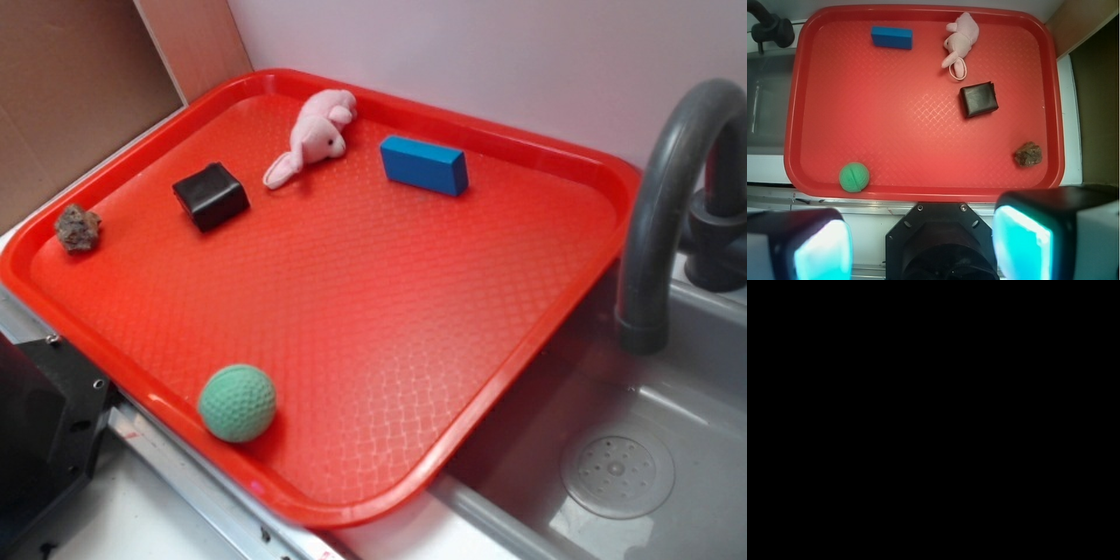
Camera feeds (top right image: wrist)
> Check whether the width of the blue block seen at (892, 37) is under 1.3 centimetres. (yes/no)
no
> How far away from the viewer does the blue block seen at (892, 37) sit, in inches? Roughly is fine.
I'd say 11 inches.
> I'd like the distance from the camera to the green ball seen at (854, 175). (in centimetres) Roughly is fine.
It's 25 centimetres away.
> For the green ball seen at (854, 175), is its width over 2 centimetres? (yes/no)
yes
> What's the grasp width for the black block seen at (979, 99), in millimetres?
49 millimetres
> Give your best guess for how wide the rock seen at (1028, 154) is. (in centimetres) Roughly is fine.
About 4 centimetres.
